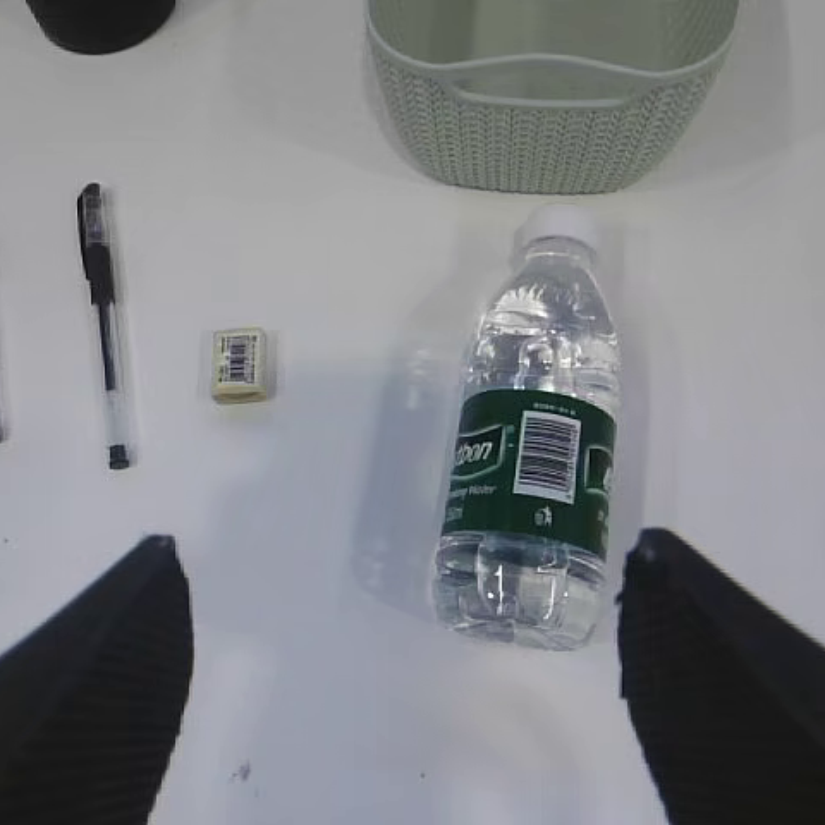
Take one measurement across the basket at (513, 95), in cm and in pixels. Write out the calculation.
Physical size: about 13.0 cm
Edges: (384, 97), (703, 97)
Apparent size = 703 - 384 = 319 px
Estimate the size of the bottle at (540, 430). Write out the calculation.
Physical size: about 17.5 cm
Edges: (509, 639), (574, 207)
Apparent size = sqrt((574 - 509)^2 + (639 - 207)^2) = 437 px
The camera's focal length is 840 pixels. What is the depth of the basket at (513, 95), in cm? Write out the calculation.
Depth = focal length * physical size / apparent size = 840 * 13.0 / 319 = 34.2 cm
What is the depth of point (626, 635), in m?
0.115
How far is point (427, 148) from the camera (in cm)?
38.4
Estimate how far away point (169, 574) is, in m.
0.108
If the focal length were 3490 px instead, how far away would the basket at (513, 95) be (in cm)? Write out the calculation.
Depth = focal length * physical size / apparent size = 3490 * 13.0 / 319 = 142.2 cm
